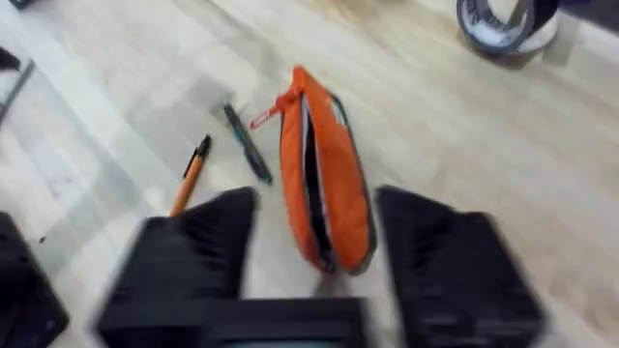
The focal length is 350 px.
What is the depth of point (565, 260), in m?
0.34
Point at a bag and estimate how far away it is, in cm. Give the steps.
Location: (333, 193)
Edges: (291, 78), (347, 272)
Size in the image = sqrt((347 - 291)^2 + (272 - 78)^2) = 202 px
Real size ≈ 20.3 cm
Distance = focal length * real size / size in the image = 350 * 20.3 / 202 = 35.2 cm
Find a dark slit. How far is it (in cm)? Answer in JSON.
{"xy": [311, 174], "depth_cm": 32.2}
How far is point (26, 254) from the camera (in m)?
0.44
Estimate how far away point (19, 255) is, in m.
0.44
